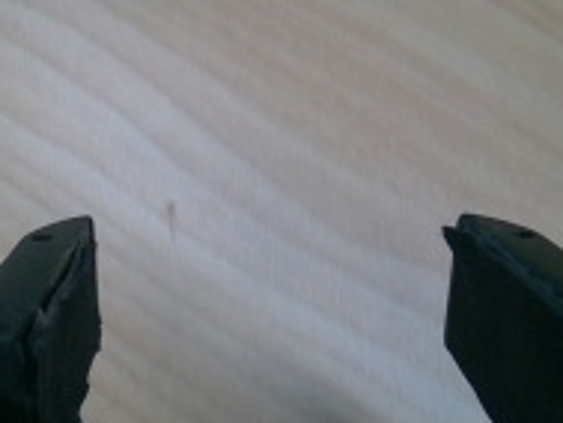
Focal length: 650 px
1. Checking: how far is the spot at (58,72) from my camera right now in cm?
17.6 centimeters.
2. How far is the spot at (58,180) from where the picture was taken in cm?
16.0 centimeters.
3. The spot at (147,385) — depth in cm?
14.0 centimeters.
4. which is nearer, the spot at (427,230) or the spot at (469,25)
The spot at (427,230).
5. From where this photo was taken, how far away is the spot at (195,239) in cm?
15.6 centimeters.
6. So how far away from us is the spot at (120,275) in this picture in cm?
15.0 centimeters.
